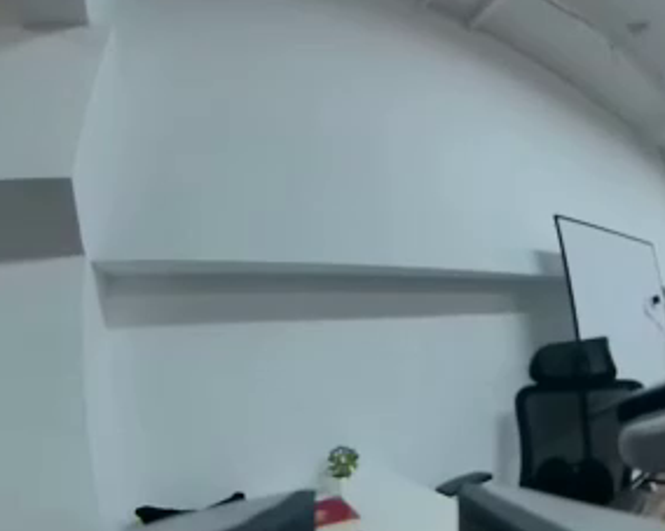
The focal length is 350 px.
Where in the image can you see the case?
[153, 513]

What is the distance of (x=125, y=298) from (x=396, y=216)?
2.883 feet

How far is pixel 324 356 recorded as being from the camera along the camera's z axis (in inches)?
43.55

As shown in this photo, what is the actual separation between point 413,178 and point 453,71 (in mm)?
751

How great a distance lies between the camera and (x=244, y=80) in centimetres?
112.7

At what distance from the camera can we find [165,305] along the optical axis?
3.247 ft

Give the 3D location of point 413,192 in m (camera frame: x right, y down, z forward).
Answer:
(0.282, -0.261, 1.231)

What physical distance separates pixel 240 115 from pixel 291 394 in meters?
0.880

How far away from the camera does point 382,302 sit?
123.4 centimetres

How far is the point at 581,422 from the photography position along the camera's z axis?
37.75 inches

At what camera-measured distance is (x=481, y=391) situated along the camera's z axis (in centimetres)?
126.8

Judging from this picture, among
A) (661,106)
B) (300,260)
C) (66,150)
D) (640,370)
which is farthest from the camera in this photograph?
(661,106)

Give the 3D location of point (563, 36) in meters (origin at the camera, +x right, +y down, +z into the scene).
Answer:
(1.350, -1.461, 1.749)

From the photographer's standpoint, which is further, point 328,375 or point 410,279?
point 410,279

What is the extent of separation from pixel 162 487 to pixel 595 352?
4.650 feet

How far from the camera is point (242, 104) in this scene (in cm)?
109.9

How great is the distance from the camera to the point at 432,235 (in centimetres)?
120.4

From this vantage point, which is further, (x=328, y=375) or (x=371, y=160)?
(x=371, y=160)
